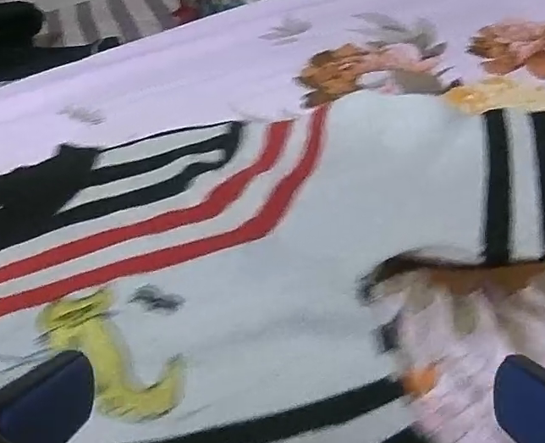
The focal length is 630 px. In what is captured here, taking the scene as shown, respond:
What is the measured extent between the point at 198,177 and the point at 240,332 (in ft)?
0.496

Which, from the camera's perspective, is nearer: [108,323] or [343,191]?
[108,323]

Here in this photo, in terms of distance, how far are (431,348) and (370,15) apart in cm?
42.8

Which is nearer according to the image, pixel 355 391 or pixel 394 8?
pixel 355 391

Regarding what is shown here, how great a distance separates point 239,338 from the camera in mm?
332

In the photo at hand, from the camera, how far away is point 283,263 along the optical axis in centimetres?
36.6

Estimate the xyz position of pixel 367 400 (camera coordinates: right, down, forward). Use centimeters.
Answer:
(4.4, 8.4, 28.5)

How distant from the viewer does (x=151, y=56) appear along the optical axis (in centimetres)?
65.3

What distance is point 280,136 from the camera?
1.560 feet

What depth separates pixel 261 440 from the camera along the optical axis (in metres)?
0.282

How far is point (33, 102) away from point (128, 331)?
1.209 ft

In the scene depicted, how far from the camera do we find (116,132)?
540 mm

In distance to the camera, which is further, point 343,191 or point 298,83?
point 298,83

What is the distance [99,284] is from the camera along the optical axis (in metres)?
0.384

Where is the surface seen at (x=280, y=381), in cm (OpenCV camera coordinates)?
(0.4, 7.9, 30.6)

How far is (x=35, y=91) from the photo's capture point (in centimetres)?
64.2

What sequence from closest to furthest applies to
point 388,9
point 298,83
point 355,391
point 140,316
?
point 355,391 < point 140,316 < point 298,83 < point 388,9

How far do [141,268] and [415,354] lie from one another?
0.179 m

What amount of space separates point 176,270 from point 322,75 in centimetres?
25.6

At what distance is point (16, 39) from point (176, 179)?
1142mm

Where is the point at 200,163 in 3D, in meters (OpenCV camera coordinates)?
(-0.054, -0.043, 0.464)

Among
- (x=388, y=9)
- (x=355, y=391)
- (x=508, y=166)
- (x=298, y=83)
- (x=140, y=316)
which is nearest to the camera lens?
(x=355, y=391)

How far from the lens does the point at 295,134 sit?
1.553 feet
